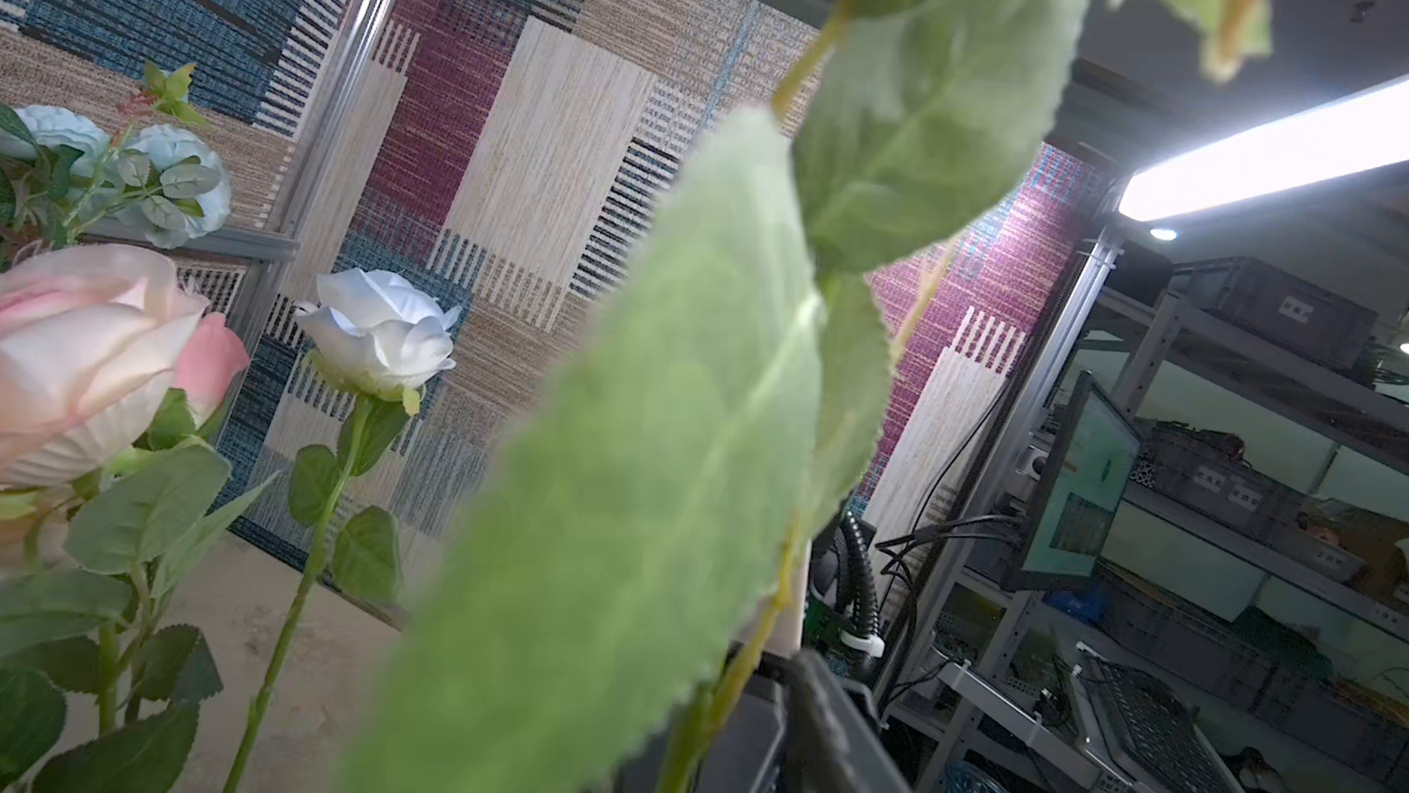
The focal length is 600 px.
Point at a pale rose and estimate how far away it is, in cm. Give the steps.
Pixel: (376, 325)
Edge pixels: (350, 387), (405, 280)
Size in the image = √((405 − 350)² + (387 − 280)²) = 120 px
Physical size ≈ 5.4 cm
Distance from the camera = focal length × physical size ÷ size in the image = 600 × 5.4 ÷ 120 = 27.0 cm
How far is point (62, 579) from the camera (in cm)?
18.4
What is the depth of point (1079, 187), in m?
0.771
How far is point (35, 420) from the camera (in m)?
0.153
